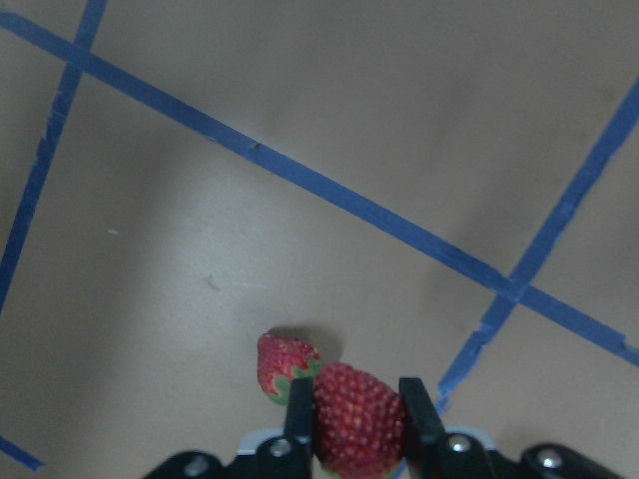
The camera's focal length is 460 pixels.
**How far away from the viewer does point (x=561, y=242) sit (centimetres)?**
20.6

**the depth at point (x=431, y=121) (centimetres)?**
20.6

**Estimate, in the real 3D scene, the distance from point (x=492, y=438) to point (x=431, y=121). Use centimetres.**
15.7

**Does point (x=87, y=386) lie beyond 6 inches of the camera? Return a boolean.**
True

